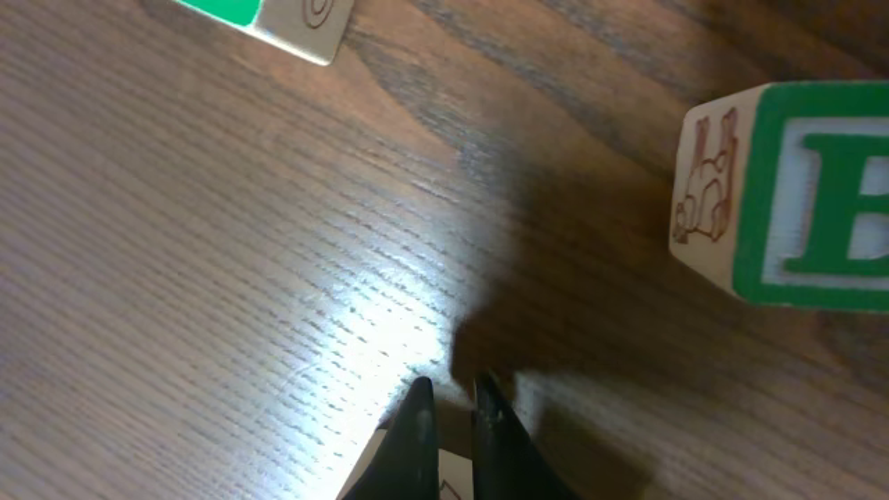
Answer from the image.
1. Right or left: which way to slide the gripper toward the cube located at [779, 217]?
Easy: right.
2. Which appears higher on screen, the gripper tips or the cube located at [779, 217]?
The cube located at [779, 217] is higher in the picture.
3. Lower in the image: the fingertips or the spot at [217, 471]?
The spot at [217, 471] is lower in the image.
